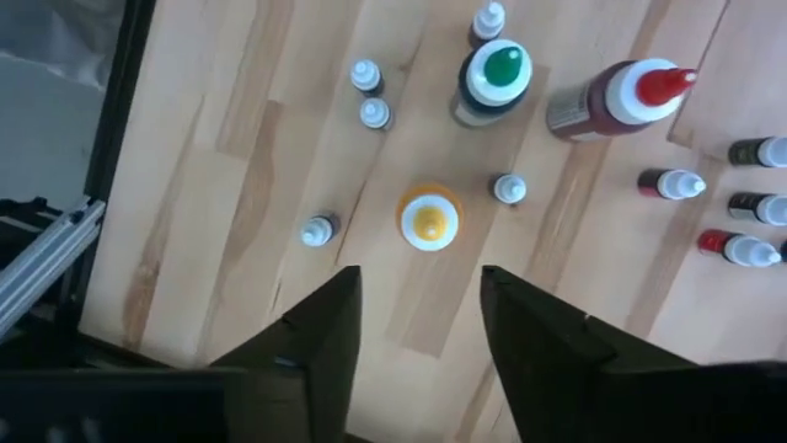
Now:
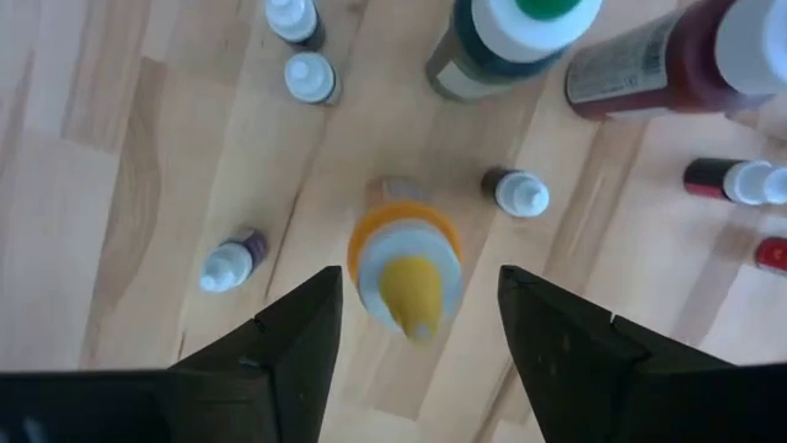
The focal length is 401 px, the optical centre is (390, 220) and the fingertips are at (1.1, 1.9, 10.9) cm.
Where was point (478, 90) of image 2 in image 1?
[480, 121]
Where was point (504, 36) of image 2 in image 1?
[479, 93]
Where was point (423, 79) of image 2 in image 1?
[448, 113]
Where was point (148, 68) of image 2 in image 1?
[271, 107]
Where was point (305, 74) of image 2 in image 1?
[373, 111]
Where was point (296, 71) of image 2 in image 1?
[368, 110]
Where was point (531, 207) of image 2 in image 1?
[513, 195]
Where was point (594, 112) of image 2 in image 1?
[564, 136]
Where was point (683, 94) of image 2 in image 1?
[600, 124]
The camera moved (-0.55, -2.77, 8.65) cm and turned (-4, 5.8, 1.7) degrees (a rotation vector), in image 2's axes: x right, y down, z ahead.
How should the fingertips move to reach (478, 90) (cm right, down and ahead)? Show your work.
Match in image 1: (480, 121)
Lens distortion: small
Corrected for the turn = (480, 121) rotated by (4, -5.8, -1.7) degrees = (436, 91)
Disparity in x = 436 − 478 = -42 px
Pixels from centre = 436 − 390 = 46 px
Depth = (focal length × move right − pixels from centre × move ahead) / disparity = (401 × (-0.55) − 46 × 8.65) / (-42) = (-220.55 − 397.9) / (-42) = -618.45 / (-42) = 14.7 cm
Right of the camera = (x − centre x) × depth / focal length = (478 − 390) × 14.7 / 401 = 3.2 cm
Down from the camera = (y − centre y) × depth / focal length = (90 − 220) × 14.7 / 401 = -4.8 cm
Offset = (right, down, depth) − fingertips = (3.2, -4.8, 14.7) − (1.1, 1.9, 10.9) = (2.1, -6.7, 3.8) cm
Between the fingers? no
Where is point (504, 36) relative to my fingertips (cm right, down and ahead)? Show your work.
Match in image 1: (479, 93)
Lens distortion: small
Corrected for the turn = (479, 93) rotated by (4, -5.8, -1.7) degrees = (435, 62)
Disparity in x = 435 − 504 = -69 px
Pixels from centre = 435 − 390 = 45 px
Depth = (focal length × move right − pixels from centre × move ahead) / disparity = (401 × (-0.55) − 45 × 8.65) / (-69) = (-220.55 − 389.25) / (-69) = -609.8 / (-69) = 8.8 cm
Right of the camera = (x − centre x) × depth / focal length = (504 − 390) × 8.8 / 401 = 2.5 cm
Down from the camera = (y − centre y) × depth / focal length = (36 − 220) × 8.8 / 401 = -4.0 cm
Offset = (right, down, depth) − fingertips = (2.5, -4.0, 8.8) − (1.1, 1.9, 10.9) = (1.4, -5.9, -2.1) cm
Between the fingers? no
